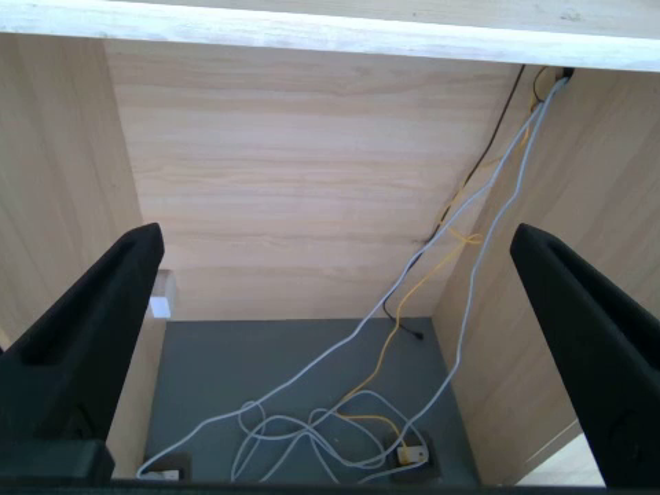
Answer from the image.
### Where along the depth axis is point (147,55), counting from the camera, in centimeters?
72.4 cm

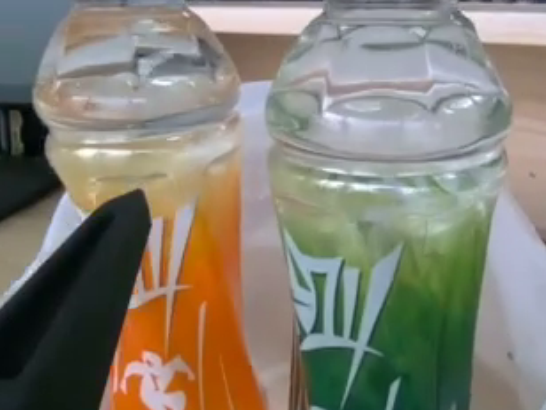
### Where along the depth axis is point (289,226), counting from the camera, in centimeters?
16.2 cm

